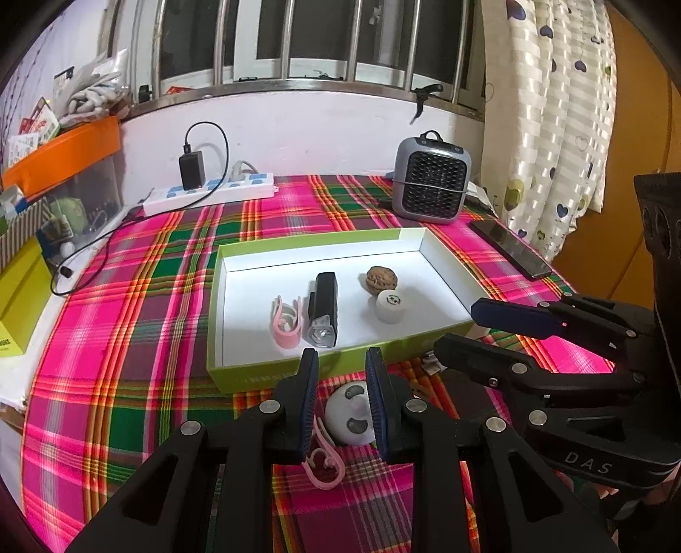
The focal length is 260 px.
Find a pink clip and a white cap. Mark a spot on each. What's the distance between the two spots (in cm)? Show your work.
Pink clip: pixel (287, 321), depth: about 20.9 cm
White cap: pixel (391, 306), depth: about 22.5 cm
Gap across the image: about 8.8 cm
Depth gap = 22.5 - 20.9 = 1.6 cm
Straight-line distance = sqrt(gap across the image^2 + depth gap^2) = sqrt(8.8^2 + 1.6^2) = 8.9 cm
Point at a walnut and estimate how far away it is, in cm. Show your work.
Pixel: (381, 279)
Edges: (366, 284), (395, 274)
Span in the image = sqrt((395 - 366)^2 + (284 - 274)^2) = 31 px
Physical span: about 2.9 cm
Distance from the camera = focal length * physical span / span in the image = 260 * 2.9 / 31 = 24.3 cm
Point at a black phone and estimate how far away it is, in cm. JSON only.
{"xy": [533, 267], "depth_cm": 32.3}
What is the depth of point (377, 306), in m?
0.231
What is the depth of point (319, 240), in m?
0.277
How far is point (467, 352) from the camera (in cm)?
11.3
